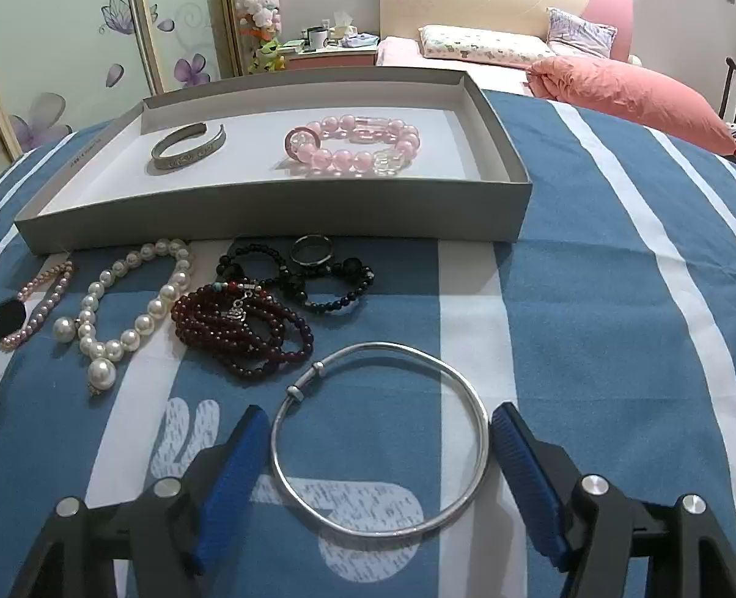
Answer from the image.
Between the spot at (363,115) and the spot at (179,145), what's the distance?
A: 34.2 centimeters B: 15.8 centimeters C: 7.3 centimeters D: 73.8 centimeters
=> B
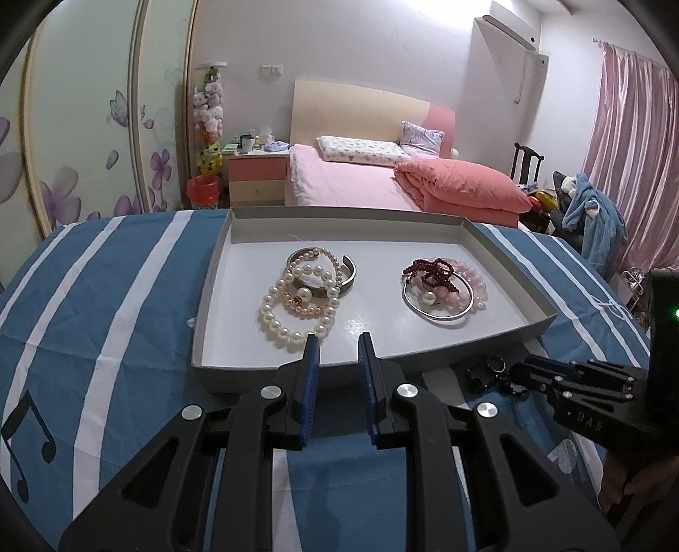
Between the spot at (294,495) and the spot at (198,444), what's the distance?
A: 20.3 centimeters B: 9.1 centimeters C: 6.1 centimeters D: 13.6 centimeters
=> B
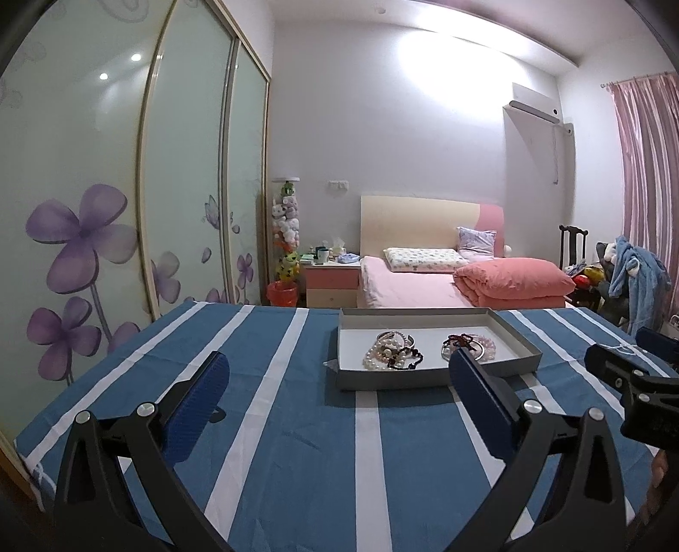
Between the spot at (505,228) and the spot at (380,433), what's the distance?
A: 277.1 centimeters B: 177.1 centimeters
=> A
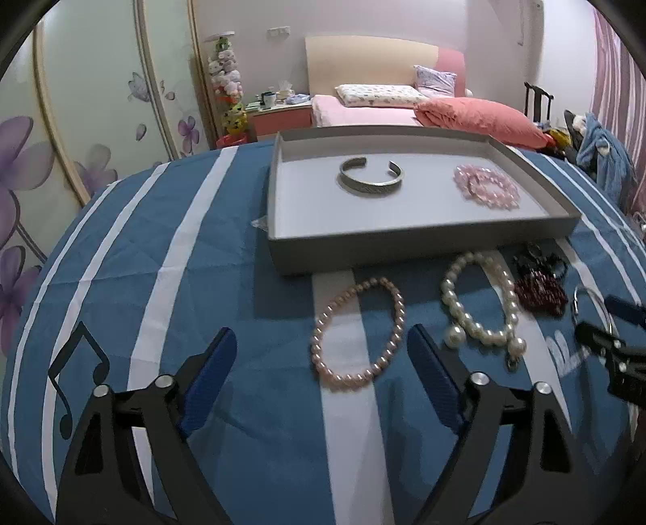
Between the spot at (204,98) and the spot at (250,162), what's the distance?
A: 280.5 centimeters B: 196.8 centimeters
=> B
